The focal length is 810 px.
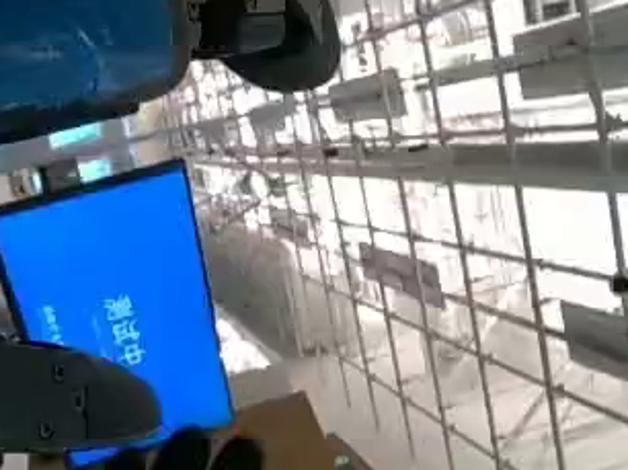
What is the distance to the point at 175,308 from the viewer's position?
5.139 feet

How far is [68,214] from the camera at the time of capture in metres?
1.414

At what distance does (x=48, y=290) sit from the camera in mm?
1411

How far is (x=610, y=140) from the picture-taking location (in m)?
3.434

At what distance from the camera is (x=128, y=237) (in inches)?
58.46
